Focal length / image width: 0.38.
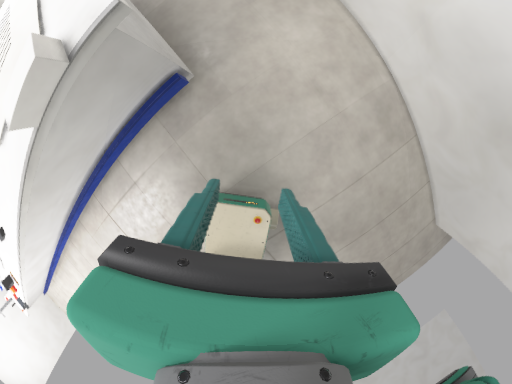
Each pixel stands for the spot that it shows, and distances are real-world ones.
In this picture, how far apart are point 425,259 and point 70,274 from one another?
14.673ft

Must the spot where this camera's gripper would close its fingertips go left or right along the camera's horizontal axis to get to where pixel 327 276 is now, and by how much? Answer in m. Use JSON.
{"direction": "right", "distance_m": 0.036}

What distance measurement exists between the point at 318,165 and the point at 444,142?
2.993 ft

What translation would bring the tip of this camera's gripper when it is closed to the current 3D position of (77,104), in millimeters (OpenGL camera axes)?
(-563, 281, -185)

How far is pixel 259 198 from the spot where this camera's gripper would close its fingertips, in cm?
97.2

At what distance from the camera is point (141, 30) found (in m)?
0.481

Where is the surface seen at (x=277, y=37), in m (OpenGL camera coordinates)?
(0.126, 0.905, -0.892)

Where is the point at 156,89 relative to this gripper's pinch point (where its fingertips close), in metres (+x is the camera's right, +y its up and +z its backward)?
(-0.469, 0.492, -0.554)

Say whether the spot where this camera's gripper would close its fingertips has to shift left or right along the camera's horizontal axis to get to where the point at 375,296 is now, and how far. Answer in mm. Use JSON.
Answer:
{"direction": "right", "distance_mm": 54}

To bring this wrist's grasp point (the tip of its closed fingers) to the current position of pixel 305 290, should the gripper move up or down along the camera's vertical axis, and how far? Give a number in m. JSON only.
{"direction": "down", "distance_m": 0.034}

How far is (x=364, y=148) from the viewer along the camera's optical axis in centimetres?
112.2

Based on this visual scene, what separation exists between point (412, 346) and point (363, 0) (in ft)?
16.312

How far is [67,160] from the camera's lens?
57.0cm

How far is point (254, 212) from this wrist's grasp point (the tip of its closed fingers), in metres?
0.834

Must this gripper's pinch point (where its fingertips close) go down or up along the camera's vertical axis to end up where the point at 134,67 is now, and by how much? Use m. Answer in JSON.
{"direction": "up", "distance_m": 0.433}

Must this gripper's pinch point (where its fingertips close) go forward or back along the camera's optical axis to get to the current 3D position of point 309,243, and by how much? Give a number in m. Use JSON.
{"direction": "back", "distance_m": 0.094}

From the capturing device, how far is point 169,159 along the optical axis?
3.782ft

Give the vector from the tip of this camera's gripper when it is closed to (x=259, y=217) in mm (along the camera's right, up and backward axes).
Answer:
(25, -135, -835)

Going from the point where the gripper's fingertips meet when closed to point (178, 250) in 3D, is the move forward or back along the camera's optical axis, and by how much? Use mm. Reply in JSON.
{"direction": "back", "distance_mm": 135}

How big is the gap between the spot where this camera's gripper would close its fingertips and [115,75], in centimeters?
64.1
